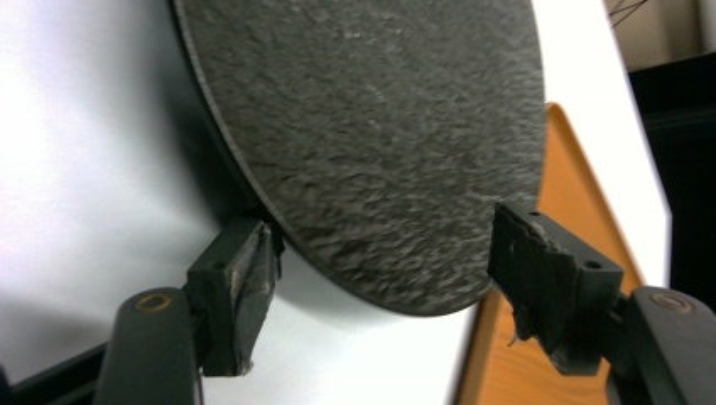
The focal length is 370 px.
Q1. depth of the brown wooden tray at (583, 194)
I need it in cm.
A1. ~32.1 centimetres

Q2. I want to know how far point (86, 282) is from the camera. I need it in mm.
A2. ~75 millimetres

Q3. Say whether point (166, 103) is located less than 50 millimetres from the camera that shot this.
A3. no

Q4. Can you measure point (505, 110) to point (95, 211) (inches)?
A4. ~7.6 inches

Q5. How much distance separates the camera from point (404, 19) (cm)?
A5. ~15.3 centimetres

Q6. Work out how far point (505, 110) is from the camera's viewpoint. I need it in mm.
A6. ~201 millimetres

